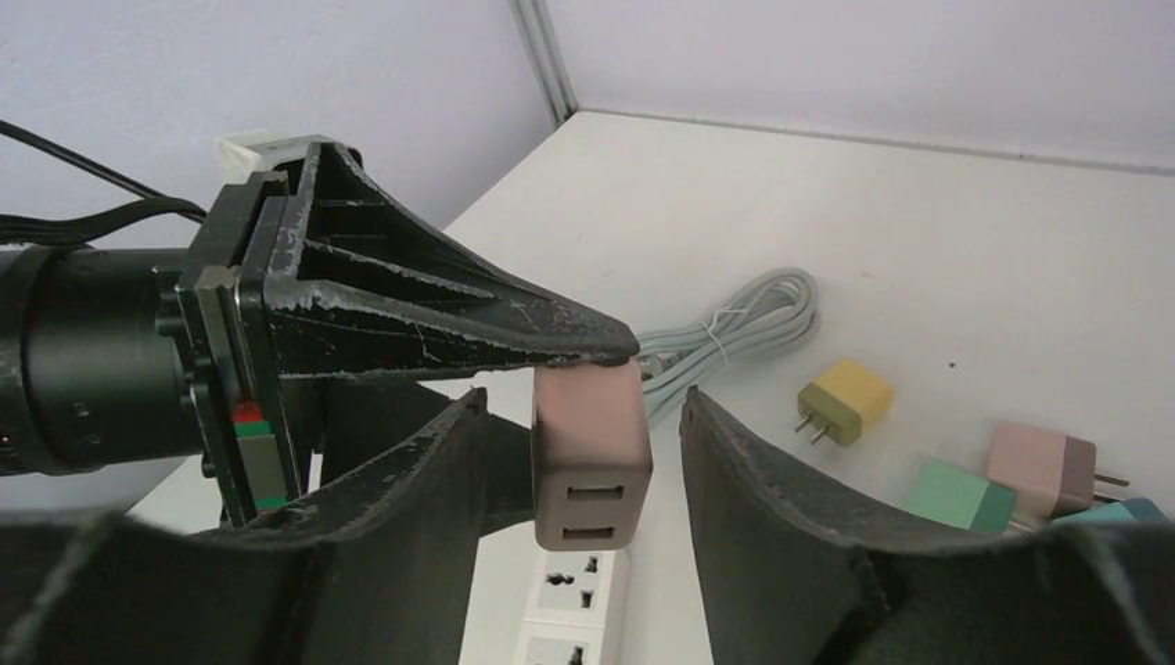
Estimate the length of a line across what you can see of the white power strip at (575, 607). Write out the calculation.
True span ≈ 5.5 cm
Edge pixels: (527, 607), (624, 607)
Span in the image = 624 - 527 = 97 px
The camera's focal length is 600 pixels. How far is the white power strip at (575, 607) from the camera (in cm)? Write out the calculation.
Distance from the camera = focal length · true span / span in the image = 600 · 5.5 / 97 = 34.0 cm
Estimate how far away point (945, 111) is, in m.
0.541
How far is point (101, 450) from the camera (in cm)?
14.4
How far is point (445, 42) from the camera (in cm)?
68.9
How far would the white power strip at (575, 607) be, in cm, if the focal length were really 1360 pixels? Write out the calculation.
Distance from the camera = focal length · true span / span in the image = 1360 · 5.5 / 97 = 77.1 cm
